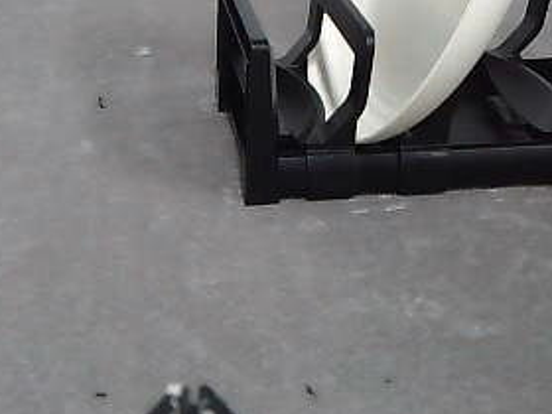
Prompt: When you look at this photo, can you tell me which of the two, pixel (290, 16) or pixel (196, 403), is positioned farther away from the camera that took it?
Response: Pixel (290, 16) is deeper.

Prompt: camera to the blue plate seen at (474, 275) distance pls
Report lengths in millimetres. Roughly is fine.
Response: I can't spot any blue plate.

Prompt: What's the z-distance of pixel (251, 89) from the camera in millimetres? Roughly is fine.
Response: It's 407 mm away.

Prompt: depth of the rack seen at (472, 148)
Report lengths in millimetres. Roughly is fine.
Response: Roughly 435 mm from the viewpoint.

